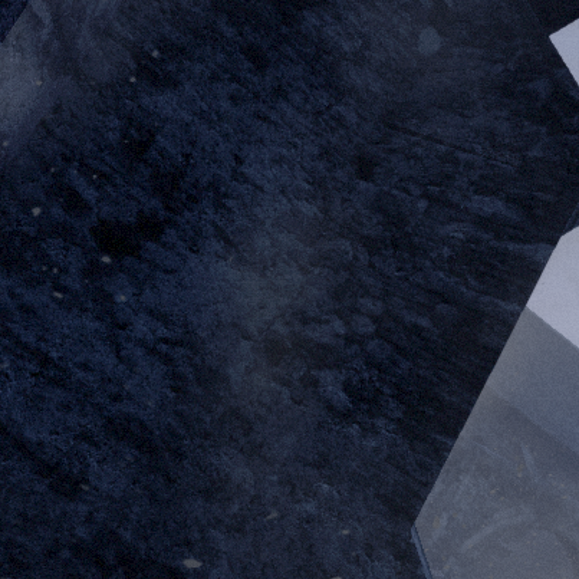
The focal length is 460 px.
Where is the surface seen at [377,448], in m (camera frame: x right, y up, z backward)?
(0.51, -0.96, -2.83)

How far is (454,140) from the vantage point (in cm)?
339

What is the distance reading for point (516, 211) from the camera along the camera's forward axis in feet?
10.2

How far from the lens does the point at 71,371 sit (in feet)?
9.55

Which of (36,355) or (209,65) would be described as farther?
(209,65)

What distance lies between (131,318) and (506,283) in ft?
7.90

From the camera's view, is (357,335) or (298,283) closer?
(357,335)

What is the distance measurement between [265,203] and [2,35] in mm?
1843

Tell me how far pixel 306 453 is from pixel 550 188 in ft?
7.46

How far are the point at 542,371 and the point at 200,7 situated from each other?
81.5 feet

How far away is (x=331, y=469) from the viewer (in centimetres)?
283

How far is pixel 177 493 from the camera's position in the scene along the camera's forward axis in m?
2.97

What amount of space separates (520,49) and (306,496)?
343 centimetres

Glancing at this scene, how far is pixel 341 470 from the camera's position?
282cm

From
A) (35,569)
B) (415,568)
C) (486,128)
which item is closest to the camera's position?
(415,568)

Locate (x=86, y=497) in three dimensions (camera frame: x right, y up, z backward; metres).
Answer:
(-1.36, -1.40, -2.94)

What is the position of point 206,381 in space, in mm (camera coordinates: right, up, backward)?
(-596, -650, -3190)

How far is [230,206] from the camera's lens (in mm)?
3249

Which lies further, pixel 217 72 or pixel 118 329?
pixel 217 72

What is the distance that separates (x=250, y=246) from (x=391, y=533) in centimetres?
199

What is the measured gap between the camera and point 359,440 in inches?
113

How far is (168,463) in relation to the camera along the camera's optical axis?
3.05 metres

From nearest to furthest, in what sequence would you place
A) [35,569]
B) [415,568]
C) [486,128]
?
1. [415,568]
2. [35,569]
3. [486,128]
